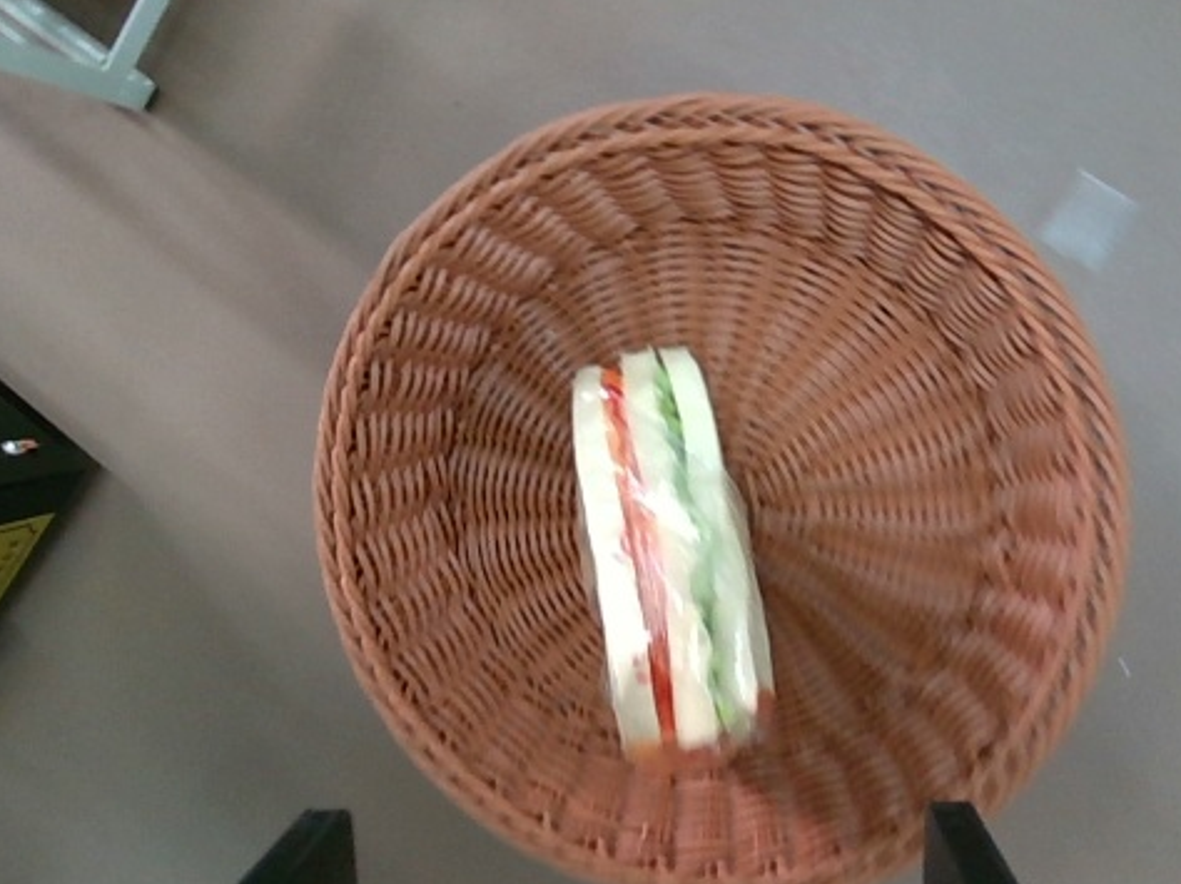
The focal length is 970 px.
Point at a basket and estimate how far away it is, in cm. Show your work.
Location: (905, 374)
Endpoints: (320, 500), (1124, 500)
Span in the image = 1124 − 320 = 804 px
True span ≈ 29.0 cm
Depth = focal length × true span ÷ span in the image = 970 × 29.0 ÷ 804 = 35.0 cm
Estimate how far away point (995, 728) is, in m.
0.348
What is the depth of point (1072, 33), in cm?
36.1
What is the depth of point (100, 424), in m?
0.434
